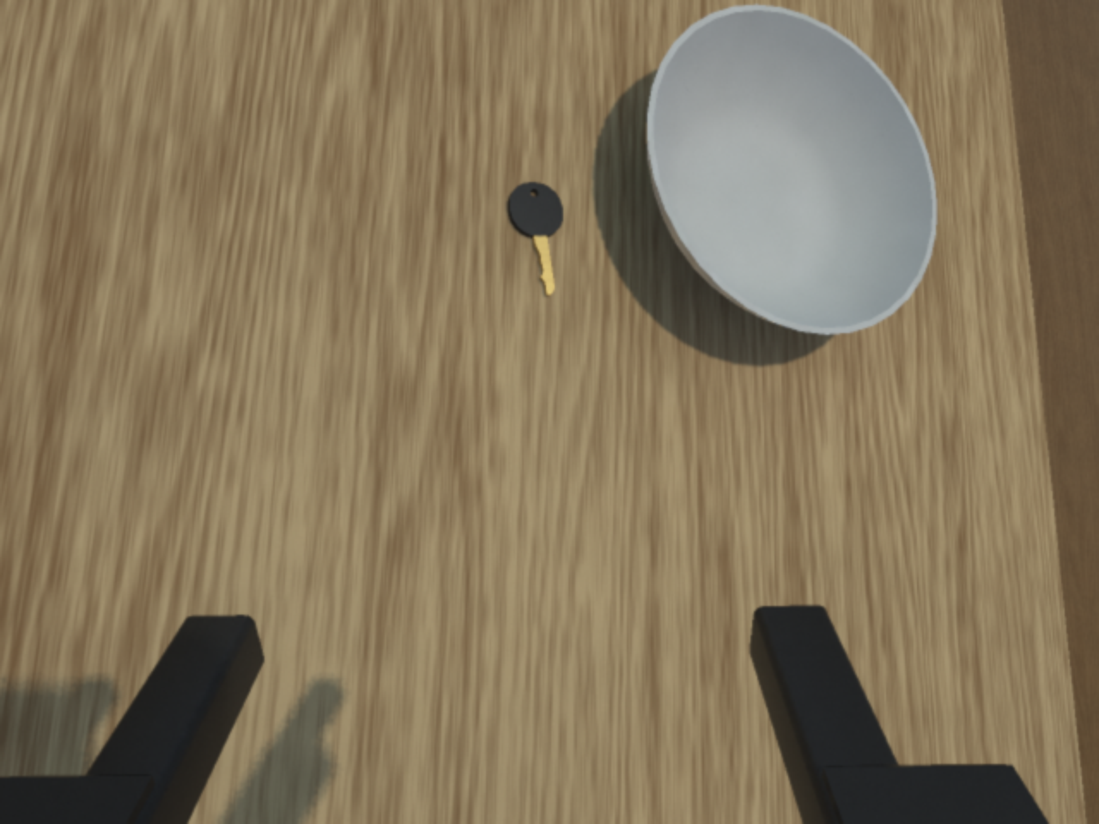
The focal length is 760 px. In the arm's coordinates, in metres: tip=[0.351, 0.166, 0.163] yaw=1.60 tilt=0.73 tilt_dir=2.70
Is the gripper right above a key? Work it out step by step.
Key: at (536, 222)
Where the gripper would land if it went straight down: (351, 582)
Error right in the picture ≈ 0.079 m
Error up in the picture ≈ 0.161 m
Picture right, in the arm's axes = (cos(yaw), sin(yaw)) = (cos(1.60), sin(1.60)) = (-0.029, 1.000)
Picture up, in the arm's axes = (-sin(yaw), cos(yaw)) = (-1.000, -0.029)
Move = error right × picture right + error up × picture up = 0.079 × (-0.029, 1.000) + 0.161 × (-1.000, -0.029) = (-0.163, 0.074) m
Goal = tip + move = (0.351, 0.166) + (-0.163, 0.074) = (0.188, 0.240) m
Length of the move = √((-0.163)² + 0.074²) = 0.179 m
Lined up (within 0.02 m)? 0.179 ≥ 0.02, so no
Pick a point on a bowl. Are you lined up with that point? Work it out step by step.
Bowl: at (790, 170)
Where the gripper would land if it went straight down: (351, 582)
Error right in the picture ≈ 0.225 m
Error up in the picture ≈ 0.212 m
Picture right, in the arm's axes = (cos(yaw), sin(yaw)) = (cos(1.60), sin(1.60)) = (-0.029, 1.000)
Picture up, in the arm's axes = (-sin(yaw), cos(yaw)) = (-1.000, -0.029)
Move = error right × picture right + error up × picture up = 0.225 × (-0.029, 1.000) + 0.212 × (-1.000, -0.029) = (-0.219, 0.219) m
Goal = tip + move = (0.351, 0.166) + (-0.219, 0.219) = (0.132, 0.385) m
Length of the move = √((-0.219)² + 0.219²) = 0.310 m
Lined up (within 0.02 m)? 0.310 ≥ 0.02, so no
